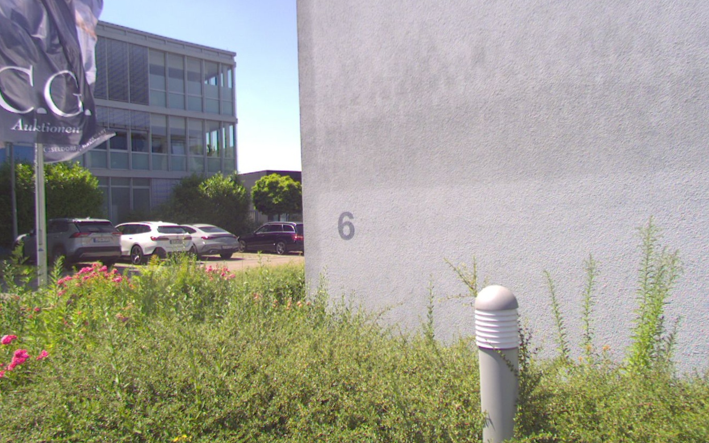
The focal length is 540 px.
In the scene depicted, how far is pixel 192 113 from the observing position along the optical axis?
31.9 m

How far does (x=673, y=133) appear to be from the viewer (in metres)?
5.41

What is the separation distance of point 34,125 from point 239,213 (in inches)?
941

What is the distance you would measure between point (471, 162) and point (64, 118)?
15.4 feet

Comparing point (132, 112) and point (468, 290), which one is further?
point (132, 112)

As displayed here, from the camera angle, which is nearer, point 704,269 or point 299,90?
point 704,269

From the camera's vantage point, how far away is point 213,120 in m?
32.7

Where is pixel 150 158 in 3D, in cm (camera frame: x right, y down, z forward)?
(-1152, -345, 2961)

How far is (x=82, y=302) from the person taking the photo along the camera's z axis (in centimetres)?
825

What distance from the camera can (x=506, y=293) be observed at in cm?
637

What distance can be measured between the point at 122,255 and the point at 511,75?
16714 mm

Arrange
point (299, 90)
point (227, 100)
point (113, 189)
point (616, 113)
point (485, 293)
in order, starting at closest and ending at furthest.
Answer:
point (616, 113) → point (485, 293) → point (299, 90) → point (113, 189) → point (227, 100)

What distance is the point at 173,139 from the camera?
3579cm

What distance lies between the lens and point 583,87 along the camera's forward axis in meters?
5.82

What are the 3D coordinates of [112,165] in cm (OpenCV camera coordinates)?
(-1301, -290, 2826)

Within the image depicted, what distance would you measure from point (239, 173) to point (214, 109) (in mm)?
5780

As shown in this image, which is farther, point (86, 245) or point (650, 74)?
point (86, 245)

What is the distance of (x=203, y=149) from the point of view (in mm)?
32302

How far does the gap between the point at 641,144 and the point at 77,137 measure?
5.85 m

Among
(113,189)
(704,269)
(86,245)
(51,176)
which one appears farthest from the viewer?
(113,189)

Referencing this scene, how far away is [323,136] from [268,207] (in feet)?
95.1

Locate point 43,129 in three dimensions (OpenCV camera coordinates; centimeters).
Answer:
(-337, -97, 565)

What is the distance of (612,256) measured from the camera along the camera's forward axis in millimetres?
5742
